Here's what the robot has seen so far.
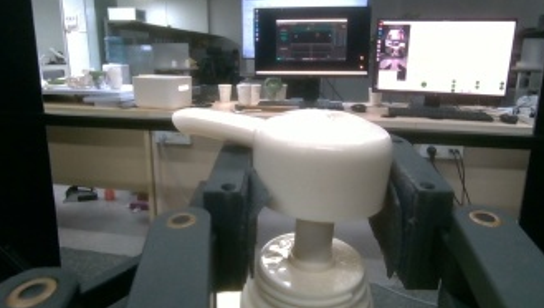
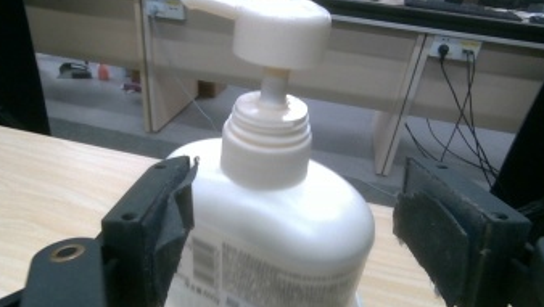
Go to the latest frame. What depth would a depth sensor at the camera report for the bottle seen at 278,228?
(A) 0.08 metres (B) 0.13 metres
B
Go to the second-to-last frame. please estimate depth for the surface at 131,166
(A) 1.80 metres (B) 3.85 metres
A
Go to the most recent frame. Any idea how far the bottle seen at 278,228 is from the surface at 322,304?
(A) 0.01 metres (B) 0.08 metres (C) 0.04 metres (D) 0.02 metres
C
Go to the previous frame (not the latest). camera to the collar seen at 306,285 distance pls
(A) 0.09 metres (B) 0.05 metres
A
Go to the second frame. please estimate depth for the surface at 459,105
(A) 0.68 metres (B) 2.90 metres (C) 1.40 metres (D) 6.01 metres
C
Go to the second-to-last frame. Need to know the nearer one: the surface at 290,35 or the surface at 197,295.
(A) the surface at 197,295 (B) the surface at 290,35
A
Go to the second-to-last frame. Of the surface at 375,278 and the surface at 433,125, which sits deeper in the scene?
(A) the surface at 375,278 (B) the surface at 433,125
A
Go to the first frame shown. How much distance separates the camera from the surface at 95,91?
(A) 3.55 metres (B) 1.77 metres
B
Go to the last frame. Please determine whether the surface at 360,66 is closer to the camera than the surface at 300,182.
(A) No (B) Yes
A
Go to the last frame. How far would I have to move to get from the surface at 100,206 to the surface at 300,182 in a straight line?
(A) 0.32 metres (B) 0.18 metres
A
